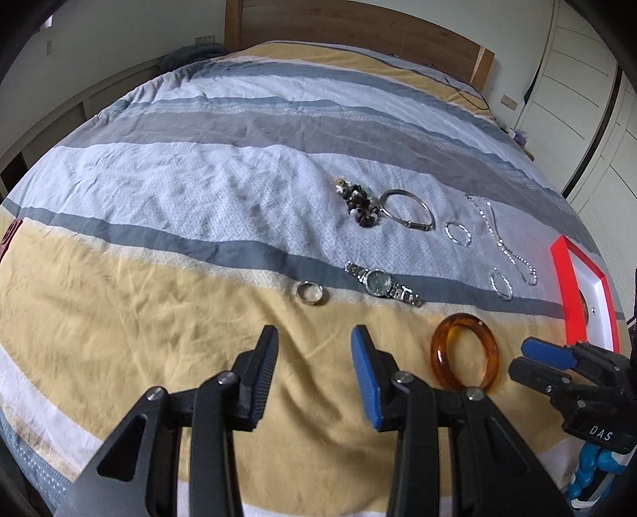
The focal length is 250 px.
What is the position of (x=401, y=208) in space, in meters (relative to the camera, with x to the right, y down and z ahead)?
(0.100, -0.068, 0.265)

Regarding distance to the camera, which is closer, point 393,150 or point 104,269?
point 104,269

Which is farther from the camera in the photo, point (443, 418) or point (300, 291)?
point (300, 291)

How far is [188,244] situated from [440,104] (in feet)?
3.513

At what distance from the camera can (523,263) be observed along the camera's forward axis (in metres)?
0.247

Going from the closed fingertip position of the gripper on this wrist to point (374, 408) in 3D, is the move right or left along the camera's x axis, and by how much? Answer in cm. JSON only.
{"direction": "right", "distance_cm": 1.9}

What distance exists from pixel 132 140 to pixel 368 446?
529 mm

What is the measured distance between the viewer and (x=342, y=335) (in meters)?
0.167

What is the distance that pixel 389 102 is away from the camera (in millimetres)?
556

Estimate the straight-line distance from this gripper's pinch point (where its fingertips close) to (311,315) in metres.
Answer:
0.043

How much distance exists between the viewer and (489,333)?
0.564ft

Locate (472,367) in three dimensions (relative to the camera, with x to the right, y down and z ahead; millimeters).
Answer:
(130, 82, 160)

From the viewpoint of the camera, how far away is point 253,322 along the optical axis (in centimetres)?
16.5

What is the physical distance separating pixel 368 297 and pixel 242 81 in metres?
0.738

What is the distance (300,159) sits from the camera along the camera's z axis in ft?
0.934

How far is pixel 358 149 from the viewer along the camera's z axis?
1.059ft

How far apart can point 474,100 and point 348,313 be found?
155.4 cm

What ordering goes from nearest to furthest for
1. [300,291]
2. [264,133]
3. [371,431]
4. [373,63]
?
[371,431] < [300,291] < [264,133] < [373,63]

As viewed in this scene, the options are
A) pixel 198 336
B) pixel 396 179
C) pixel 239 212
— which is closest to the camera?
pixel 198 336

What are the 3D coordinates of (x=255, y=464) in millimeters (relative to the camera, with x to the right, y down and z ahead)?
(-36, 118, 108)

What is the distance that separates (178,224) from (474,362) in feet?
0.970

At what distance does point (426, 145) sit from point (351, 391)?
44.0 centimetres

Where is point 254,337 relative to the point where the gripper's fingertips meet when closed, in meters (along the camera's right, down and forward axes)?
(-0.041, 0.013, 0.026)

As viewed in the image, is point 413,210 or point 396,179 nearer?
point 413,210

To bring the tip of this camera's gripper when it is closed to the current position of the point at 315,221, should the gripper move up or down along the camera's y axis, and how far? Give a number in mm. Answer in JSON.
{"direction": "up", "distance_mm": 78}

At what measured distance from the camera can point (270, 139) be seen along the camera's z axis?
320 mm

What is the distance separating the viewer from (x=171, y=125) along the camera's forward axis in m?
0.345
